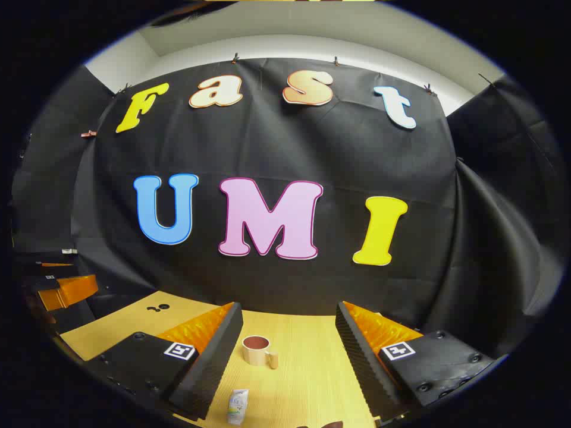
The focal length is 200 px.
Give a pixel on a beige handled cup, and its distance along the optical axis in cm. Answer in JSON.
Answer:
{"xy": [258, 349], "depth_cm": 35.6}

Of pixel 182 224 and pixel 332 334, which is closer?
pixel 332 334

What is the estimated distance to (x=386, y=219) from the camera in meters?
0.634

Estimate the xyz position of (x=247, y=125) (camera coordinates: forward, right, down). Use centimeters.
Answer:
(62.2, -13.7, -36.4)

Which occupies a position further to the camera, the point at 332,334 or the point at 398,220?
the point at 398,220

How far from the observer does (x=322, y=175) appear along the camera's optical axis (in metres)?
0.637

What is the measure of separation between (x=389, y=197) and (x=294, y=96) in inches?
22.22

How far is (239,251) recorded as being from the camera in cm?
66.2

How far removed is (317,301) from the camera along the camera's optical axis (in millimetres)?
688

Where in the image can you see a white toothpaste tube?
[238,406]

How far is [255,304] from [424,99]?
1326mm

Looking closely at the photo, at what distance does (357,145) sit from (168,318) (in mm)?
1048

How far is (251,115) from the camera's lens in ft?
2.027

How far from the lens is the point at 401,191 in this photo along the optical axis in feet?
2.050

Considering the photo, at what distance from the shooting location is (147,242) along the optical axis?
0.676 meters

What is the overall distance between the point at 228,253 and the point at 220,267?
8.2cm

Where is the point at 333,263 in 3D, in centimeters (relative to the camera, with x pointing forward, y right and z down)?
(66.1, 17.6, 20.1)

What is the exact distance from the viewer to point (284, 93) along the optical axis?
24.06 inches
